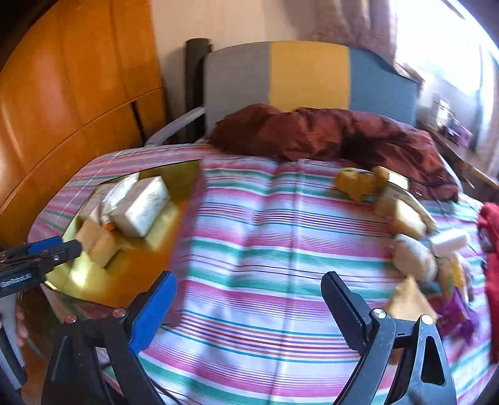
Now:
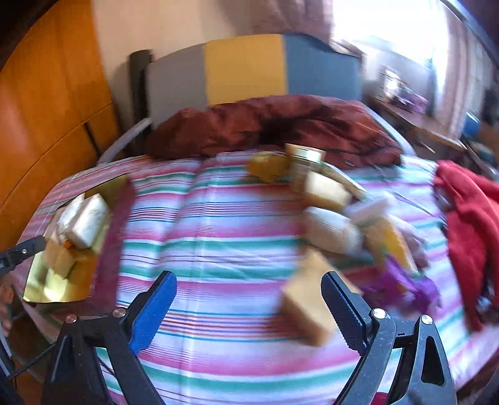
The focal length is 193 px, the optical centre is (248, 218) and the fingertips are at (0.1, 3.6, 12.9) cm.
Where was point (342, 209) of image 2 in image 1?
[421, 239]
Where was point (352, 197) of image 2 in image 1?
[427, 228]
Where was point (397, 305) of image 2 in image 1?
[451, 332]
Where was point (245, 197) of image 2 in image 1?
[334, 212]
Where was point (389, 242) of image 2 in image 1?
[455, 275]
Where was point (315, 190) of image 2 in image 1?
[403, 217]
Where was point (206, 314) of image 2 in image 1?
[302, 335]
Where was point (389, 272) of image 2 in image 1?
[455, 302]
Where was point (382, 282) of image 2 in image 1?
[446, 311]
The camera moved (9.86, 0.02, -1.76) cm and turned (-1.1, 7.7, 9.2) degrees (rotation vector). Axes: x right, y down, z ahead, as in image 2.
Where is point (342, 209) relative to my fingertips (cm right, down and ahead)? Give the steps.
In image 1: (421, 239)
Lens distortion: too large to triangulate
Depth ≈ 25.7 cm
Right of the camera ≈ 13.8 cm
Down from the camera ≈ -1.3 cm
Offset = (right, down, depth) − fingertips = (13.8, -1.3, 25.7) − (0.1, 3.6, 12.9) = (13.7, -4.9, 12.8) cm
Between the fingers? no
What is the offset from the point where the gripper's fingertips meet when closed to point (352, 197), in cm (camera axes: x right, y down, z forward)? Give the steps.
In image 1: (427, 228)
Lens distortion: too large to triangulate
Depth ≈ 27.1 cm
Right of the camera ≈ 16.4 cm
Down from the camera ≈ -3.4 cm
Offset = (right, down, depth) − fingertips = (16.4, -3.4, 27.1) − (0.1, 3.6, 12.9) = (16.3, -7.0, 14.2) cm
Between the fingers? no
